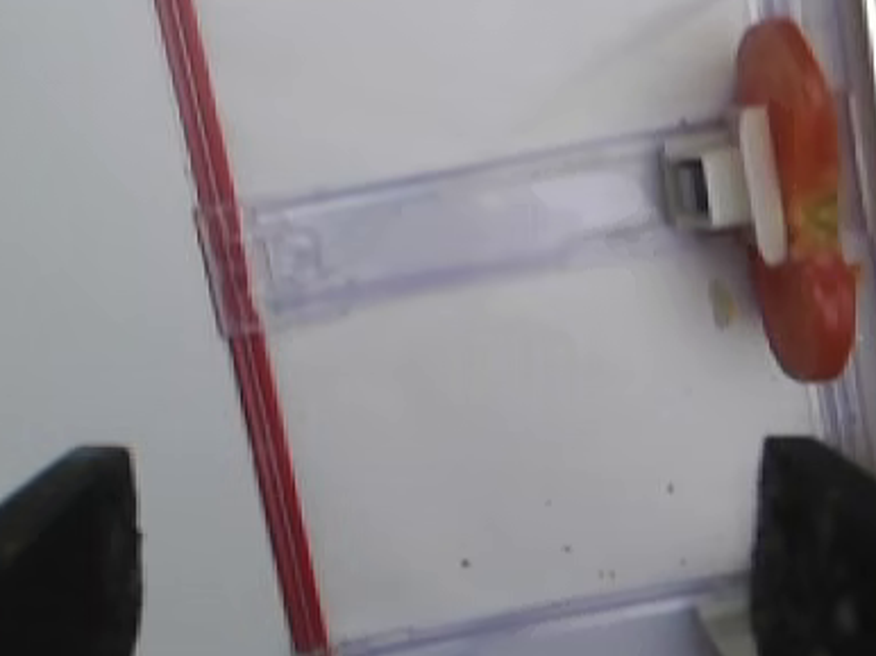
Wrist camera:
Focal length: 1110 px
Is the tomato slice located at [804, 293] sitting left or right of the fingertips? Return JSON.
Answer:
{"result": "right"}
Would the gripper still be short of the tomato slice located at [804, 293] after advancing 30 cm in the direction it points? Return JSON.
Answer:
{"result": false}
